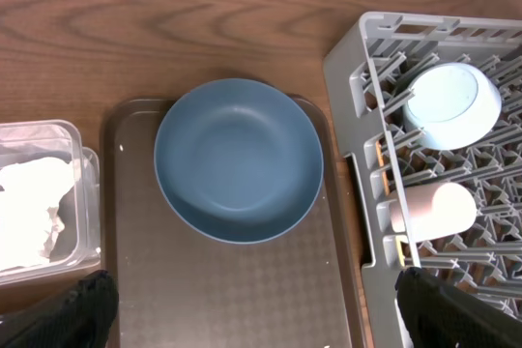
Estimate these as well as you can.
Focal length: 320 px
Query: Must the jaws be moved left so they line up with the dark blue plate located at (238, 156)? (Y/N)
Result: Y.
Query: 9 centimeters forward along the gripper axis — would that still leave it short of the white tissue located at (36, 182)? (Y/N)
Result: Y.
Query: In gripper-forward terms, how far away is the dark blue plate from the tips? Round it.
Result: ~31 centimeters.
Query: From the wrist camera, does the white tissue located at (36, 182) show up left or right of the gripper?
Result: Left.
